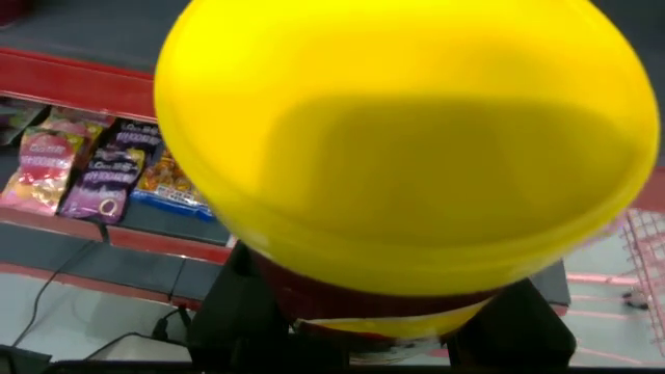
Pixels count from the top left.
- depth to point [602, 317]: 108.7 centimeters
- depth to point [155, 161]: 66.4 centimeters
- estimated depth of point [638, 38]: 33.3 centimeters
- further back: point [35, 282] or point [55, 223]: Point [35, 282]
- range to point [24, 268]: 95.7 centimeters
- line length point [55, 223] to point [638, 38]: 90.6 centimeters
